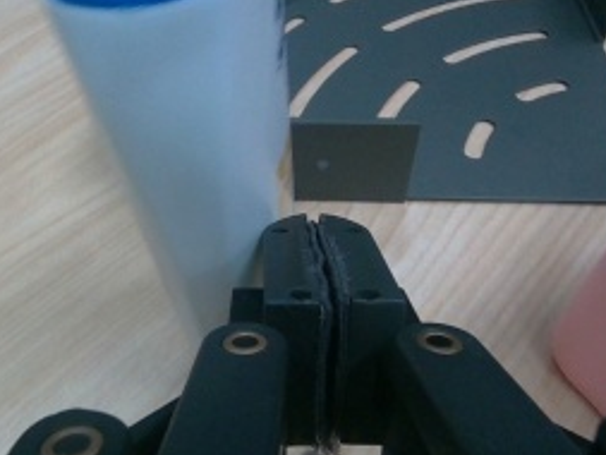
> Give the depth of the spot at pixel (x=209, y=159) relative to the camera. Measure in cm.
About 10.5cm.
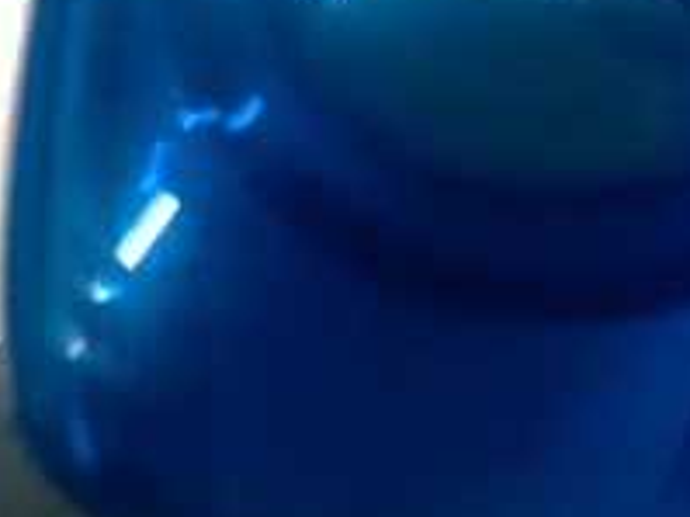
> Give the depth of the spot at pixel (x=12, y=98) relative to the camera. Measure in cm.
About 19.5cm.
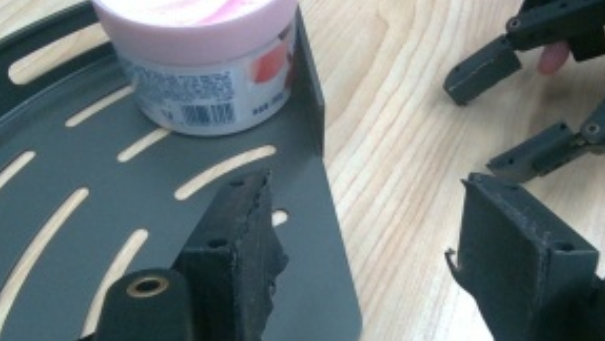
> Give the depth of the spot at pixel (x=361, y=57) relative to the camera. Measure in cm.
About 28.6cm.
